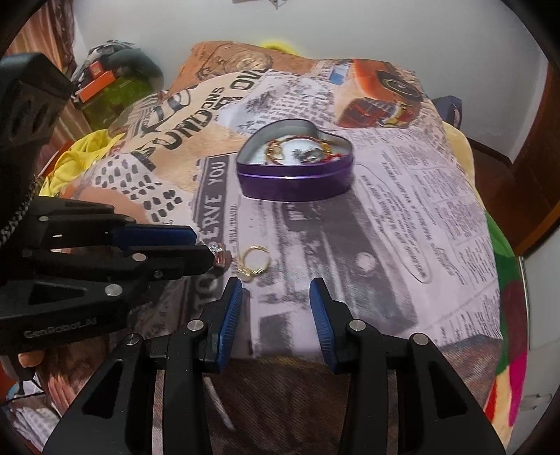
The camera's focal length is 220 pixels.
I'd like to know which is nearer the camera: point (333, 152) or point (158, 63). point (333, 152)
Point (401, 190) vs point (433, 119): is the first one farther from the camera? no
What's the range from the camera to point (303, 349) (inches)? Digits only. 4.0
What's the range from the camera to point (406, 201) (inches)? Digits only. 6.3
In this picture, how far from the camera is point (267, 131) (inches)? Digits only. 8.2
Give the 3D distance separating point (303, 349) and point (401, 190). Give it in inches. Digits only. 6.2
